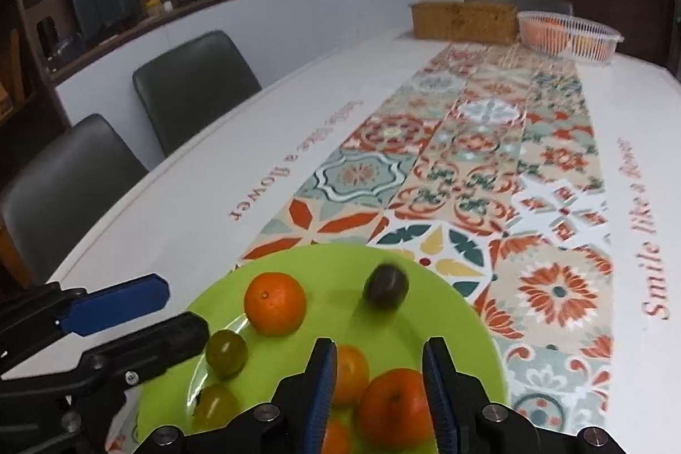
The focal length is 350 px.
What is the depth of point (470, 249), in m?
0.252
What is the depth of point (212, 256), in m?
0.284
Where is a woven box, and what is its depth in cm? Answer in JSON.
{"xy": [478, 21], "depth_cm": 65.3}
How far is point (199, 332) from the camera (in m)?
0.116
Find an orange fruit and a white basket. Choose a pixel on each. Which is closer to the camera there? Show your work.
Orange fruit: at (273, 299), depth: about 19.6 cm
White basket: at (553, 33), depth: about 58.3 cm
Compare the depths: 19.6 < 58.3
Answer: orange fruit
